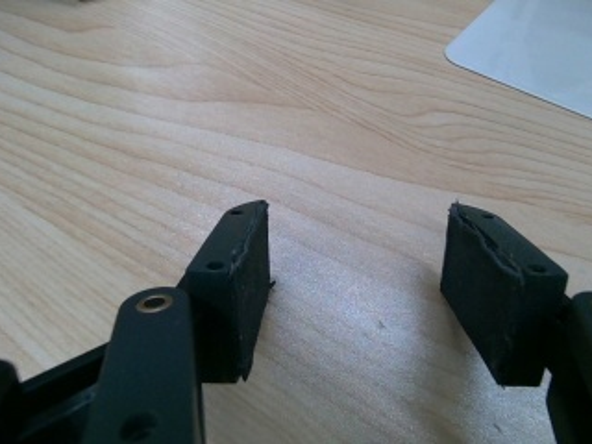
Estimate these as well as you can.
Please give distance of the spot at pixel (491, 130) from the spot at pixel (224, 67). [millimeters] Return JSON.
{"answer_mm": 107}
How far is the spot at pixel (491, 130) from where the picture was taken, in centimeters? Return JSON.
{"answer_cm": 13.9}
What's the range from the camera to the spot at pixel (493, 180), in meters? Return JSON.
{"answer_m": 0.126}
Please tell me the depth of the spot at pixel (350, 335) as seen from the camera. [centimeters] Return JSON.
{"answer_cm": 10.0}
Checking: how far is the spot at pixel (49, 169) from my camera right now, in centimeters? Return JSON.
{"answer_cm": 13.7}
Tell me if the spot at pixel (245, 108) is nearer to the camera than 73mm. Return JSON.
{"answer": false}
